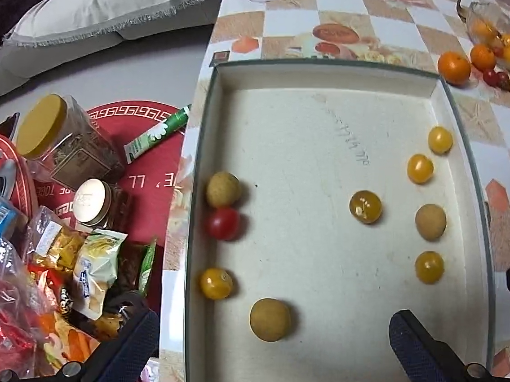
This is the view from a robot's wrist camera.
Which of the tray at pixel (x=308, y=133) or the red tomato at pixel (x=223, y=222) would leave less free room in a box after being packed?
the tray
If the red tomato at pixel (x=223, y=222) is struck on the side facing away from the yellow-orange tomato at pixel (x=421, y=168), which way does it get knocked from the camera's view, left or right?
right
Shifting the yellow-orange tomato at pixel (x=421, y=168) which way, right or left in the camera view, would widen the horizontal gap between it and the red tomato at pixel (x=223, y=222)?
right
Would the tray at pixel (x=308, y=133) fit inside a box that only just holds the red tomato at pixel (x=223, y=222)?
no
